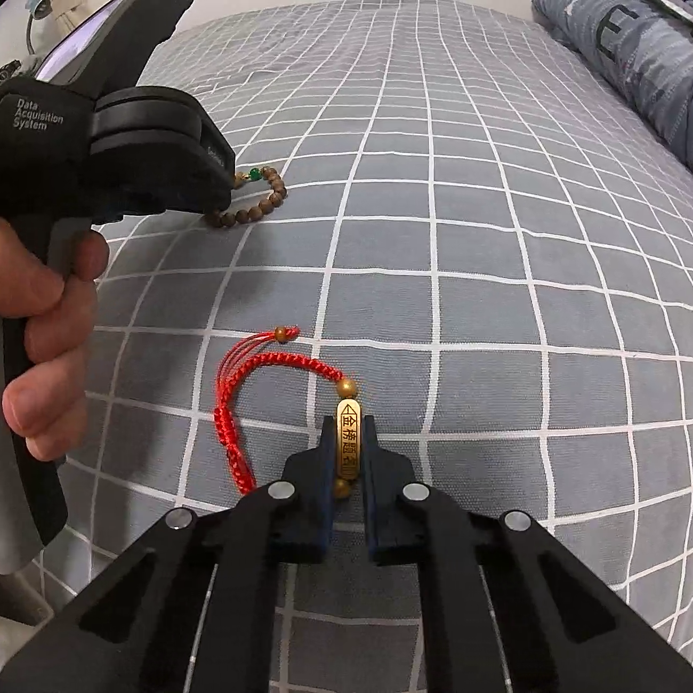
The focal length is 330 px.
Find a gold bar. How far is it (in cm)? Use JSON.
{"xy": [347, 410], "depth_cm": 11.5}
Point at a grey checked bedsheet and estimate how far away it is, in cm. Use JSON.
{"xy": [542, 309], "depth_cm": 13.5}
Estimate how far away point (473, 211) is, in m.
0.166
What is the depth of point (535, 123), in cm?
23.5
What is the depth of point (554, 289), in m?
0.140
